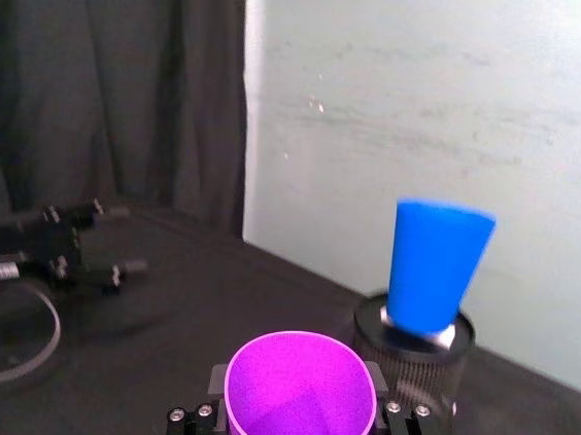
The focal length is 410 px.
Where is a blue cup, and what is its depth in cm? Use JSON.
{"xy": [441, 239], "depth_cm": 24.4}
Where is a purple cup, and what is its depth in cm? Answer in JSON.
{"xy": [299, 390], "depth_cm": 16.7}
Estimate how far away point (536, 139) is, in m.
0.583
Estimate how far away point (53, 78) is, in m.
0.695
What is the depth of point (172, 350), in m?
0.404
